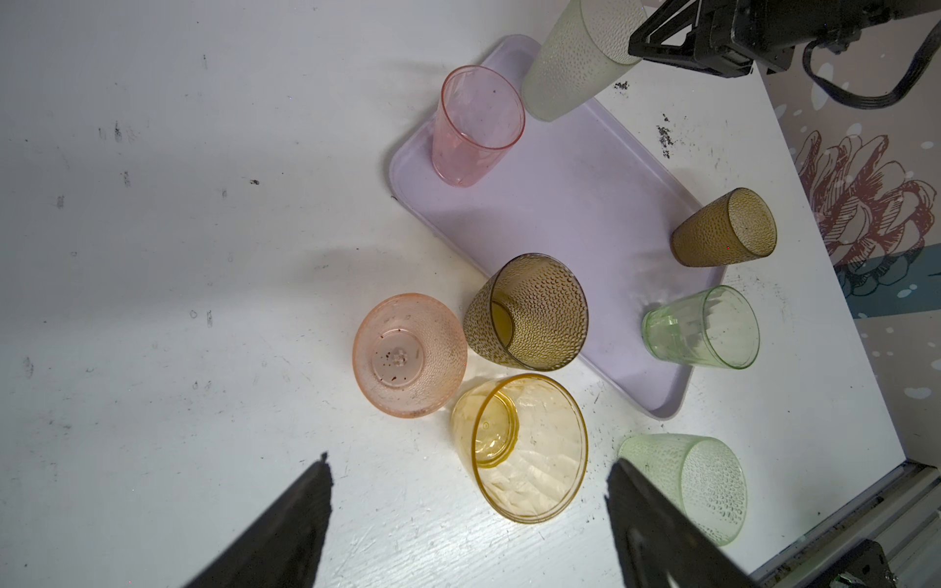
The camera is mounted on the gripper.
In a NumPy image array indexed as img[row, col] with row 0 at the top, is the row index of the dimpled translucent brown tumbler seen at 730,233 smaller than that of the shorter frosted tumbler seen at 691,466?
yes
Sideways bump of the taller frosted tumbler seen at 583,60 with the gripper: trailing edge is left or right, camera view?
left
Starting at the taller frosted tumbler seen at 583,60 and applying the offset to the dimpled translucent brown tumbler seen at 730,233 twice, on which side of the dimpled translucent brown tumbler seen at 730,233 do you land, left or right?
right
